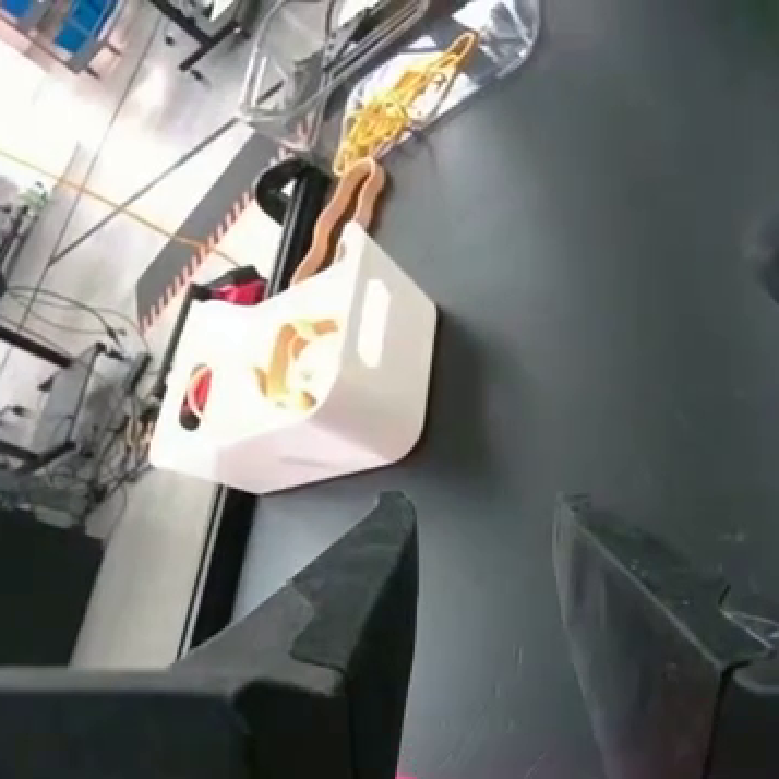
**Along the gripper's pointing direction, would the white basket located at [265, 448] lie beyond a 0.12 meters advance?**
Yes

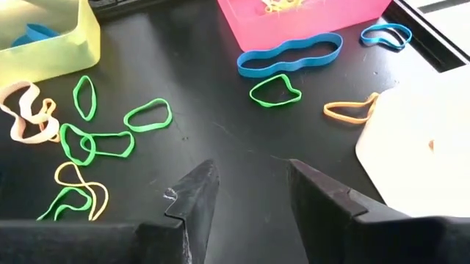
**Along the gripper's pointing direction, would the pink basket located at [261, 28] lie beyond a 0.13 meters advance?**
Yes

